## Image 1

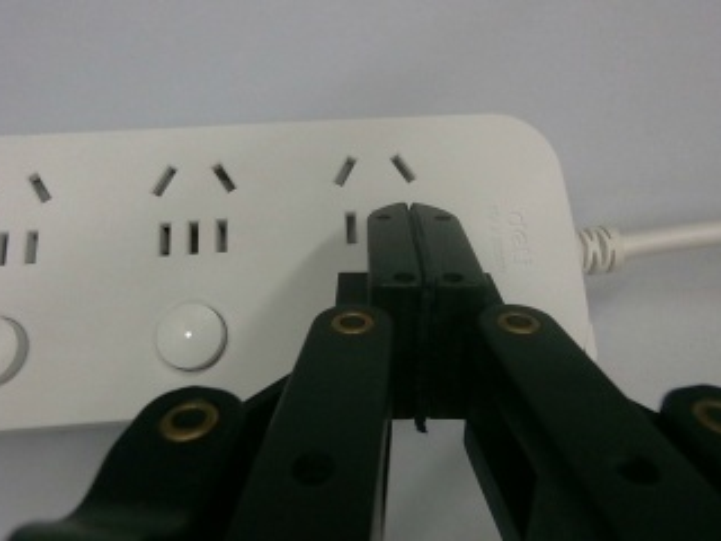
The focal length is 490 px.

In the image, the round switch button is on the left.
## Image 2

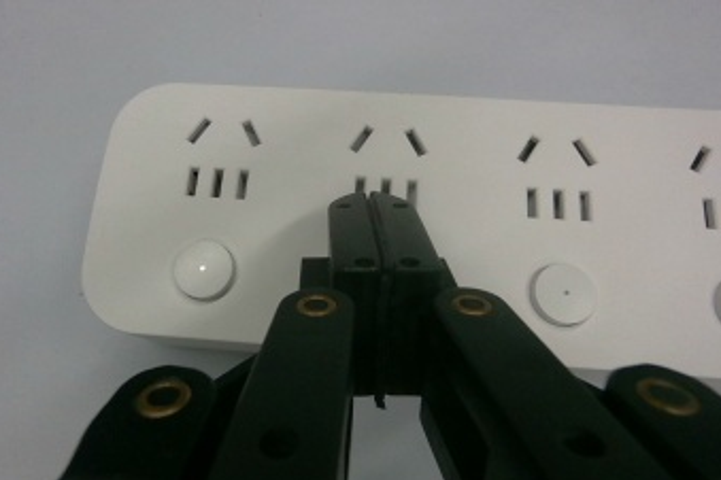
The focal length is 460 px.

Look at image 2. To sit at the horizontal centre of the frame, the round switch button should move right.
